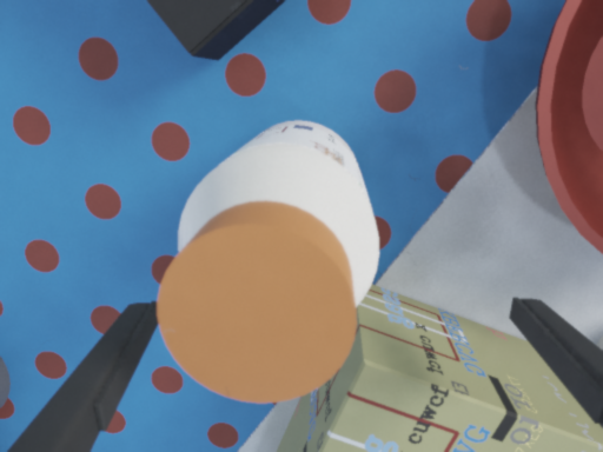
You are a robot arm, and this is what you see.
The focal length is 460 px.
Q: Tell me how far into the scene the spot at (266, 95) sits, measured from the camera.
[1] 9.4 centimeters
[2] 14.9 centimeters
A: 2
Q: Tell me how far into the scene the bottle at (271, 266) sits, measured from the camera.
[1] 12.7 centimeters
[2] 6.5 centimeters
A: 2
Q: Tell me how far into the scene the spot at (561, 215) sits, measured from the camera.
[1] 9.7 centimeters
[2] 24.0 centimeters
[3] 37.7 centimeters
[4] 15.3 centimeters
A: 4
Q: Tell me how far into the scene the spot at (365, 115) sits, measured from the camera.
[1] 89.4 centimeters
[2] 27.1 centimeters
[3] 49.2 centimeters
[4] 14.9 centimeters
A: 4
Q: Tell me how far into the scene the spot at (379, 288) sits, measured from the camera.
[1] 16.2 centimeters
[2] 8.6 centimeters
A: 1
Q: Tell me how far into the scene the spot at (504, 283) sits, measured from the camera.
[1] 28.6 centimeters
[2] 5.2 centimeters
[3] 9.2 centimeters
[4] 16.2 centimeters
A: 4
